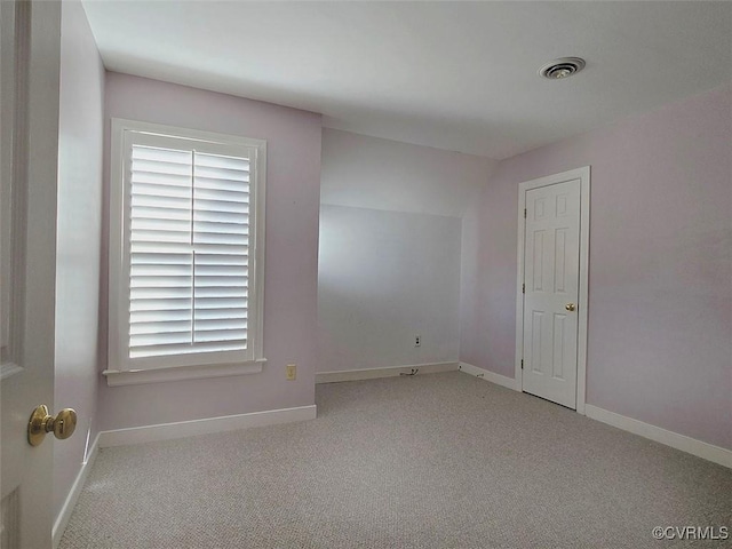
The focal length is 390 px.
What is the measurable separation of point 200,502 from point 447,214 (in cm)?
385

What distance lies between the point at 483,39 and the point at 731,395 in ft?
8.62

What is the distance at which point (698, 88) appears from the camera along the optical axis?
2.54 metres

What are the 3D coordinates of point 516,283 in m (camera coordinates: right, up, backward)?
(1.57, -0.09, -4.07)

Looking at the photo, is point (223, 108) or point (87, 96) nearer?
point (87, 96)

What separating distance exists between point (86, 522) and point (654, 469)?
10.3 feet

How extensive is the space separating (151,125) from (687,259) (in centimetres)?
372

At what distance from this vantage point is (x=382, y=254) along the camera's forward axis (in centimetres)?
443

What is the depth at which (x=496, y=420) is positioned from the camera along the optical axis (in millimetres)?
3170

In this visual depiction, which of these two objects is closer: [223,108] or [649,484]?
[649,484]

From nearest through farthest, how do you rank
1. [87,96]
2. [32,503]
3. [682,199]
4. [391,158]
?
1. [32,503]
2. [87,96]
3. [682,199]
4. [391,158]

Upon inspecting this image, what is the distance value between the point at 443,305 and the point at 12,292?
176 inches

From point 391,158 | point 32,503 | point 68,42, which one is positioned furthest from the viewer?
point 391,158

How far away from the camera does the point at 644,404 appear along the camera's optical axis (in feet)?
9.59

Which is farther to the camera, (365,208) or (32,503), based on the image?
(365,208)

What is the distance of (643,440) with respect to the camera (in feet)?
9.30

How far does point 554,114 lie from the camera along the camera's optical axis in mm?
3033

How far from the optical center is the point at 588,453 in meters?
2.61

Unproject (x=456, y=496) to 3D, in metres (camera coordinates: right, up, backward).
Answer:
(0.48, -1.17, -2.06)

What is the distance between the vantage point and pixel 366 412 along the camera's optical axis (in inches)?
129

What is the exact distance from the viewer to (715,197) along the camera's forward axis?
2545mm

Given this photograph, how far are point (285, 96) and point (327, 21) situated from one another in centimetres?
94

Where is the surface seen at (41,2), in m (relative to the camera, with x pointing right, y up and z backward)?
(-0.57, 0.48, -0.68)
